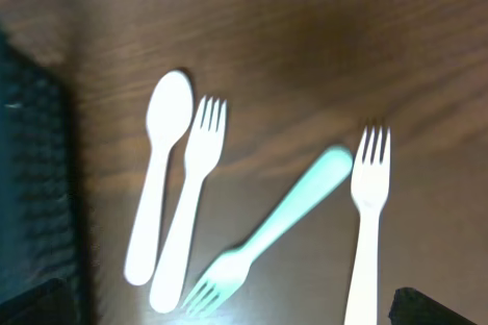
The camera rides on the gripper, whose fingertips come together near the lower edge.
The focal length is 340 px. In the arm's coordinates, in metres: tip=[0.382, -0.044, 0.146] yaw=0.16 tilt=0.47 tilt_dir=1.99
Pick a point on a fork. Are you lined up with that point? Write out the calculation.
Fork: pixel (208, 128)
Going straight down, the gripper lands at: (257, 238)
Gap right in the picture ~ -0.037 m
Gap up in the picture ~ 0.082 m
Picture right, in the arm's axes = (cos(yaw), sin(yaw)) = (cos(0.16), sin(0.16)) = (0.987, 0.159)
Picture up, in the arm's axes = (-sin(yaw), cos(yaw)) = (-0.159, 0.987)
Move = gap right * picture right + gap up * picture up = -0.037 * (0.987, 0.159) + 0.082 * (-0.159, 0.987) = (-0.050, 0.075) m
Goal = tip + move = (0.382, -0.044) + (-0.050, 0.075) = (0.332, 0.031) m
Distance to move = sqrt((-0.050)**2 + 0.075**2) = 0.090 m
Lined up (within 0.02 m)? 0.090 >= 0.02, so no
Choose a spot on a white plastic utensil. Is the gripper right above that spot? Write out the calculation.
White plastic utensil: pixel (172, 100)
Going straight down, the gripper lands at: (257, 238)
Gap right in the picture ~ -0.064 m
Gap up in the picture ~ 0.104 m
Picture right, in the arm's axes = (cos(yaw), sin(yaw)) = (cos(0.16), sin(0.16)) = (0.987, 0.159)
Picture up, in the arm's axes = (-sin(yaw), cos(yaw)) = (-0.159, 0.987)
Move = gap right * picture right + gap up * picture up = -0.064 * (0.987, 0.159) + 0.104 * (-0.159, 0.987) = (-0.080, 0.092) m
Goal = tip + move = (0.382, -0.044) + (-0.080, 0.092) = (0.302, 0.048) m
Distance to move = sqrt((-0.080)**2 + 0.092**2) = 0.122 m
Lined up (within 0.02 m)? 0.122 >= 0.02, so no
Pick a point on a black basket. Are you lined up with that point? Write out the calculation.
Black basket: pixel (19, 241)
Going straight down, the gripper lands at: (257, 238)
Gap right in the picture ~ -0.130 m
Gap up in the picture ~ 0.006 m
Picture right, in the arm's axes = (cos(yaw), sin(yaw)) = (cos(0.16), sin(0.16)) = (0.987, 0.159)
Picture up, in the arm's axes = (-sin(yaw), cos(yaw)) = (-0.159, 0.987)
Move = gap right * picture right + gap up * picture up = -0.130 * (0.987, 0.159) + 0.006 * (-0.159, 0.987) = (-0.129, -0.015) m
Goal = tip + move = (0.382, -0.044) + (-0.129, -0.015) = (0.253, -0.059) m
Distance to move = sqrt((-0.129)**2 + (-0.015)**2) = 0.130 m
Lined up (within 0.02 m)? 0.130 >= 0.02, so no
